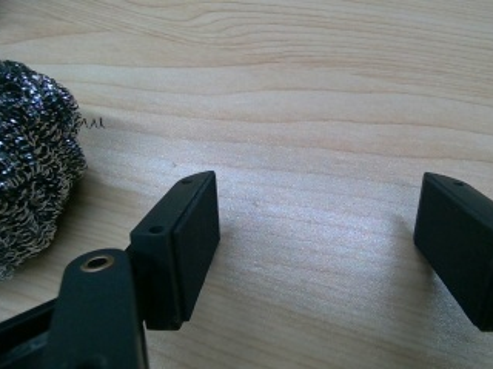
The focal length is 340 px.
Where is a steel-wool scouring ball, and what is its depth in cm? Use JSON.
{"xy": [25, 159], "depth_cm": 7.9}
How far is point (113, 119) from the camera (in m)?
0.129
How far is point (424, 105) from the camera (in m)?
0.134
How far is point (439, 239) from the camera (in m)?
0.083
